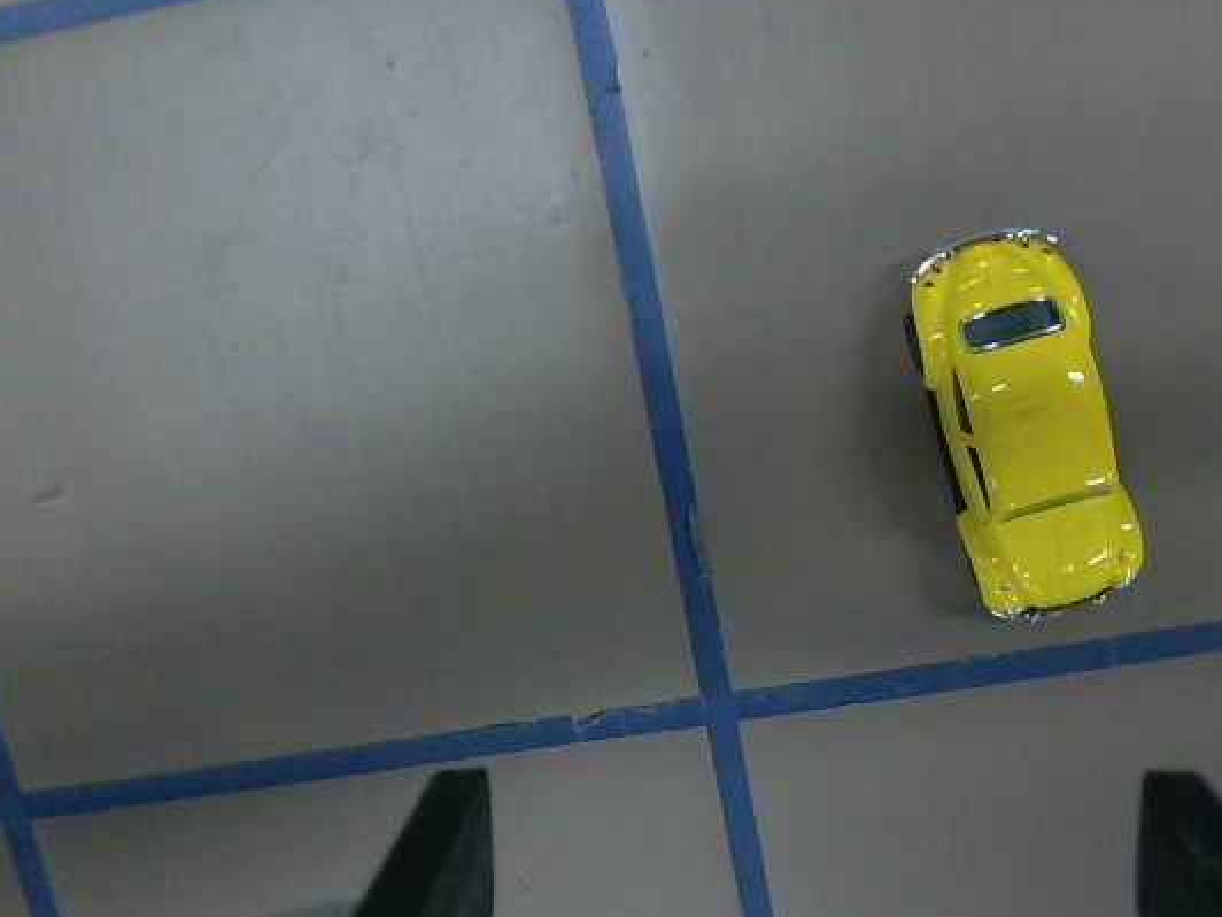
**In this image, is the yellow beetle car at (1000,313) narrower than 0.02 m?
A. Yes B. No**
B

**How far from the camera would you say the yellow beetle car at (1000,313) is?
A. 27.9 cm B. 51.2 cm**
A

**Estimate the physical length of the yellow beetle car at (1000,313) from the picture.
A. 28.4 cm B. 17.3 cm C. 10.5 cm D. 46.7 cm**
C

